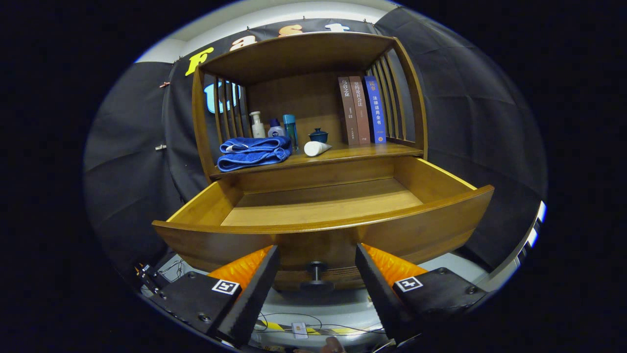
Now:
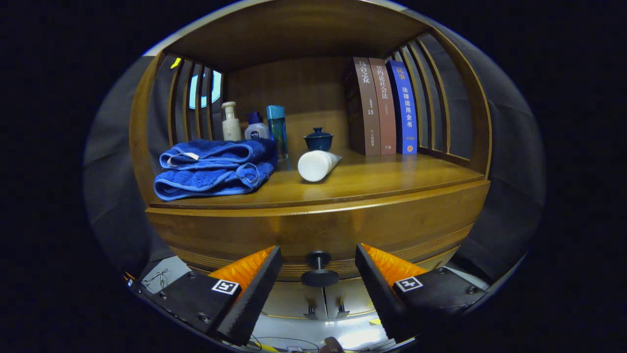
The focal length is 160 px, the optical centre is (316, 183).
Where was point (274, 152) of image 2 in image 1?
[290, 145]
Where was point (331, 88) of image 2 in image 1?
[327, 98]
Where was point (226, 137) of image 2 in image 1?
[255, 135]
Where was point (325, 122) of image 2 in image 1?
[324, 123]
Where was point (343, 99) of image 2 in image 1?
[336, 106]
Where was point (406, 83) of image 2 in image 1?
[376, 92]
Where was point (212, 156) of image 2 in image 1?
[256, 145]
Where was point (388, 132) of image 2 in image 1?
[363, 128]
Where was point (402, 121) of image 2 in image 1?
[373, 120]
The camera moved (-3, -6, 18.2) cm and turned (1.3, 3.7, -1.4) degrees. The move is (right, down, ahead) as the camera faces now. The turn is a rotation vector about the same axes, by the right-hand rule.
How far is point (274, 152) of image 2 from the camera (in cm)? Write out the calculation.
In image 1: (290, 145)
Lens distortion: too large to triangulate
Depth ≈ 29.6 cm
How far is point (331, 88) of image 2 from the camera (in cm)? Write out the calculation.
In image 1: (327, 98)
Lens distortion: too large to triangulate
Depth ≈ 40.1 cm
